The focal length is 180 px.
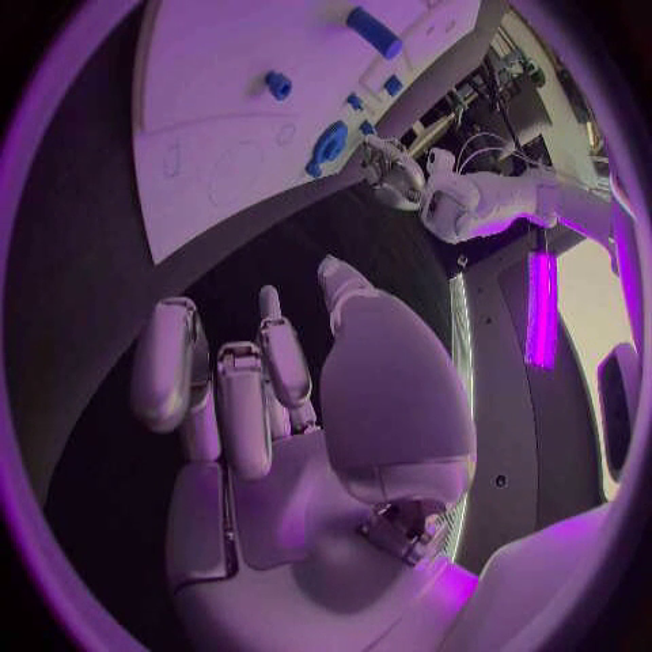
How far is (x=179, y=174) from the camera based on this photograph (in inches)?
3.58

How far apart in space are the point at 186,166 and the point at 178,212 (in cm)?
3.9

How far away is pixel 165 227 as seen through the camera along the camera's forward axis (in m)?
0.11

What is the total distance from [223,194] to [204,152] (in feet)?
0.19

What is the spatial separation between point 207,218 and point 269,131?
94 mm

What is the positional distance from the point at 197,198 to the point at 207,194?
1.0 centimetres

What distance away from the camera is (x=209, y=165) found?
0.356ft

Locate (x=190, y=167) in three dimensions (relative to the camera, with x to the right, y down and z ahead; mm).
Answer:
(-96, -93, 95)

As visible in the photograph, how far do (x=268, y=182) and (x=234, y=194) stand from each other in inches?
2.15

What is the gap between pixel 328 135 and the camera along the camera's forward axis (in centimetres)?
19.2

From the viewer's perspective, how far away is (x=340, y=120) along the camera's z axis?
192 millimetres

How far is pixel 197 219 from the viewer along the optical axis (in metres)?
0.14

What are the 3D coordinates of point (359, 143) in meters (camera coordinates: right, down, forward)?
(0.079, -0.306, 0.307)

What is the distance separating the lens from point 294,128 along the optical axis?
0.488ft

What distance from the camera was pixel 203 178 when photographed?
4.47 inches

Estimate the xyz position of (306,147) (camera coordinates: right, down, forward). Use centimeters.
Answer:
(-2.0, -18.7, 19.7)

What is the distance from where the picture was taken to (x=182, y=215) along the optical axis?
0.12m
